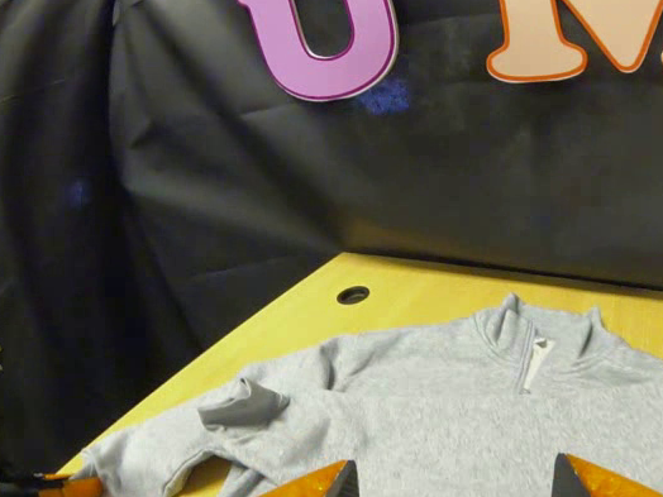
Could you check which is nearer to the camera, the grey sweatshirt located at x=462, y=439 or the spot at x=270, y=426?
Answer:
That would be the grey sweatshirt located at x=462, y=439.
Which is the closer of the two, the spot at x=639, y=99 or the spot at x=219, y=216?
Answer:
The closer one is the spot at x=639, y=99.
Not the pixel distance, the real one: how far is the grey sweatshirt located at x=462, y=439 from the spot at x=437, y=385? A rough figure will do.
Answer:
approx 0.09 m
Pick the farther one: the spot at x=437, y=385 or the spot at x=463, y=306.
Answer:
I think the spot at x=463, y=306.
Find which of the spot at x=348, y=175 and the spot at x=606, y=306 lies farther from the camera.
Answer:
The spot at x=348, y=175 is more distant.
